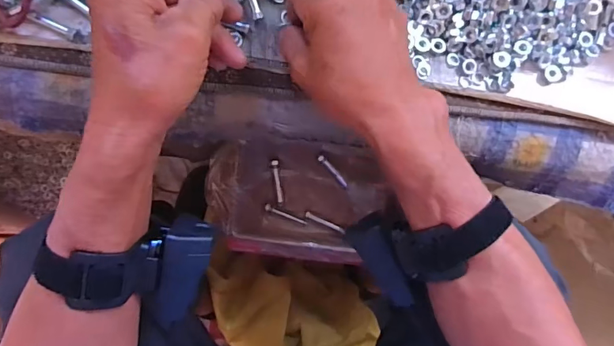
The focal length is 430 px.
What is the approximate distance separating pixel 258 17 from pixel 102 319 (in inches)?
9.62

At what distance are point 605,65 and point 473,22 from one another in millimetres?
131

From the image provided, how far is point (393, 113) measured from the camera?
10.63 inches

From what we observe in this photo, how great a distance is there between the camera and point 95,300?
10.12 inches

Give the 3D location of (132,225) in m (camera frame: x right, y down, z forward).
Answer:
(-0.108, 0.033, 0.266)

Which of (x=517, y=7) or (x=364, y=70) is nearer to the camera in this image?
(x=364, y=70)

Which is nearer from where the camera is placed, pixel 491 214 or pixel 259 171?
pixel 491 214

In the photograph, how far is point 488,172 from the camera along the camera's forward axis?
40.1cm

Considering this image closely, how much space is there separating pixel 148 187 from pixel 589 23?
39.0 centimetres

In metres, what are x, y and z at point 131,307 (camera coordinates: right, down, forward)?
(-0.116, 0.089, 0.284)

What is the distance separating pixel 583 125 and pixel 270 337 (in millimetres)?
507

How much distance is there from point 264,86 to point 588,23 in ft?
0.95

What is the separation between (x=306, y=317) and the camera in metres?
0.66

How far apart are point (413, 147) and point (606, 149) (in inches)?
9.41

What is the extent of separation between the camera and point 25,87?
31.7 centimetres

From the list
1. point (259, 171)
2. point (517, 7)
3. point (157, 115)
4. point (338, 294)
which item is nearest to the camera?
point (157, 115)

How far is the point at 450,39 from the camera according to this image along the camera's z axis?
366mm

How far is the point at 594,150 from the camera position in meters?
0.39

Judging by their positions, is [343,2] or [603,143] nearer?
[343,2]

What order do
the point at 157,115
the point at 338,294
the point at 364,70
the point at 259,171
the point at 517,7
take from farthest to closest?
the point at 338,294 > the point at 259,171 > the point at 517,7 > the point at 364,70 > the point at 157,115

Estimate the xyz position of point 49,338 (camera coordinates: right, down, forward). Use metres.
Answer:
(-0.152, 0.098, 0.254)

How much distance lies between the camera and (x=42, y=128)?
1.085 feet

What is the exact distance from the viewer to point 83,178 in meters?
0.24
